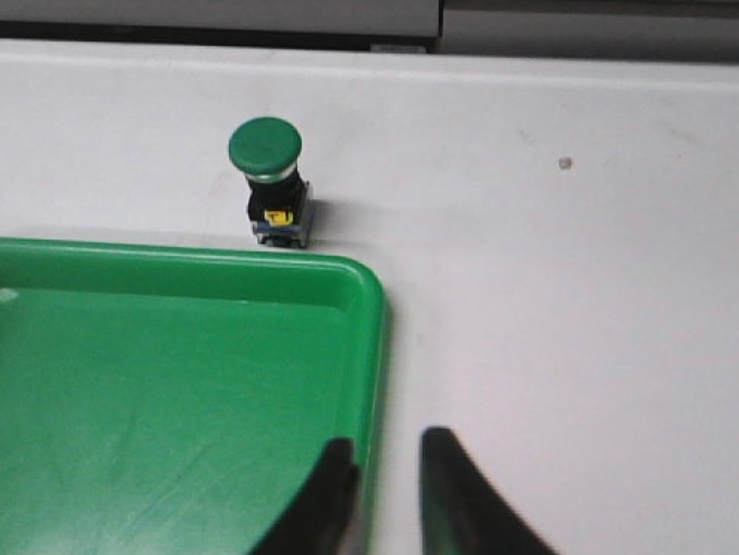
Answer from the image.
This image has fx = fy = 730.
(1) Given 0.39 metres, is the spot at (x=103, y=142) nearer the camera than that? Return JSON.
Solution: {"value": false}
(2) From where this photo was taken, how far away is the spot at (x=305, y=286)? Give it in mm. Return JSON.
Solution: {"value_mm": 406}
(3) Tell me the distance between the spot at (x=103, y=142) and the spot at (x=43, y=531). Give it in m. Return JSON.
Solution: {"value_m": 0.251}
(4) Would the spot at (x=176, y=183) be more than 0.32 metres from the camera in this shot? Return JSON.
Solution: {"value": true}
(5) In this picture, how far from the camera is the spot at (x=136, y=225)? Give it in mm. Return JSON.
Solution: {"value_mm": 451}
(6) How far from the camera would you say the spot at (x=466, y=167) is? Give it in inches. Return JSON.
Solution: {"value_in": 18.2}
